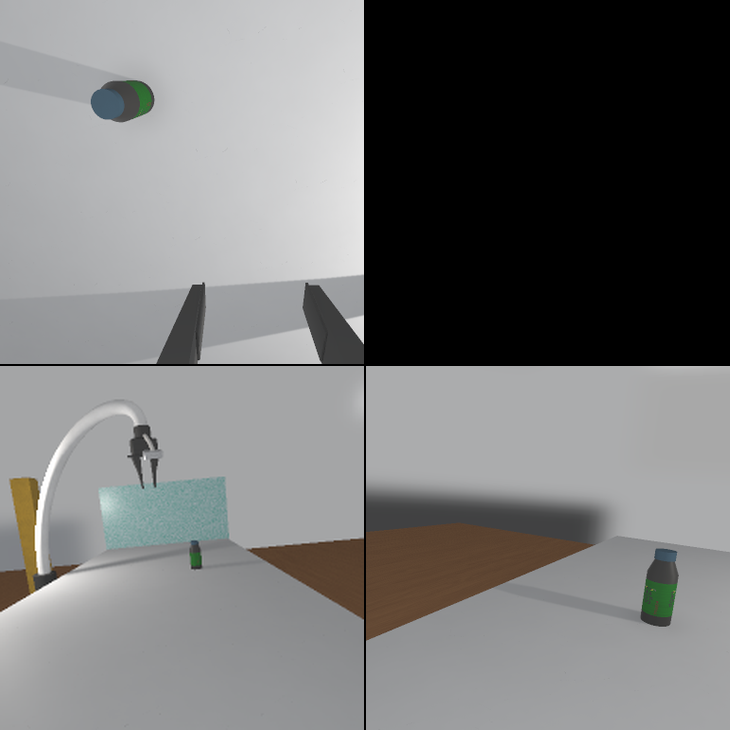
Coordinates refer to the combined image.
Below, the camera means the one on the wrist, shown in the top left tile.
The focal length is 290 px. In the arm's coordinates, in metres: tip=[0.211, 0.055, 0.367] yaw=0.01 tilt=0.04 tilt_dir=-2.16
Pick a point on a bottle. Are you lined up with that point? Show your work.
Bottle: pixel (122, 100)
Going straight down, the gripper lands at: (241, 141)
Gap right in the image ≈ -0.128 m
Gap up in the image ≈ 0.062 m
Image right, in the arm's axes = (cos(yaw), sin(yaw)) = (cos(0.01), sin(0.01)) = (1.000, 0.010)
Image up, in the arm's axes = (-sin(yaw), cos(yaw)) = (-0.010, 1.000)
Move = gap right * image right + gap up * image up = -0.128 * (1.000, 0.010) + 0.062 * (-0.010, 1.000) = (-0.129, 0.061) m
New position = tip + move = (0.211, 0.055) + (-0.129, 0.061) = (0.082, 0.116) m
Distance to move = sqrt((-0.129)^2 + 0.061^2) = 0.143 m
Lined up (within 0.02 m)? 0.143 >= 0.02, so no
